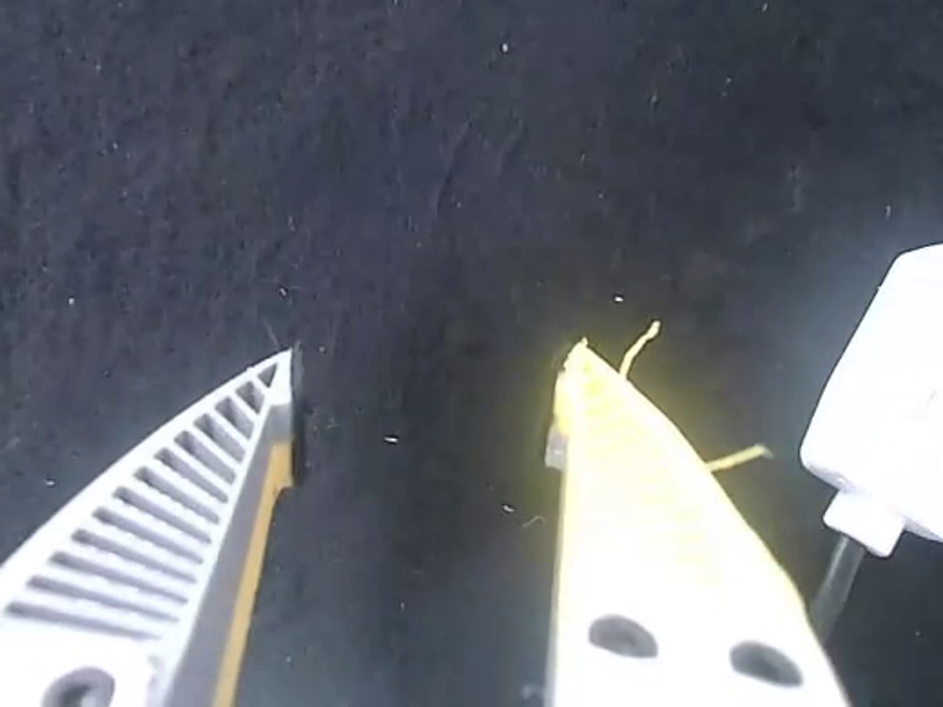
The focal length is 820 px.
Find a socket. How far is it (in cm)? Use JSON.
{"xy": [914, 383], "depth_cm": 14.3}
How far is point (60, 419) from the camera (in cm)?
15.7
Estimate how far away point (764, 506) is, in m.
0.16
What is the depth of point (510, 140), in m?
0.17
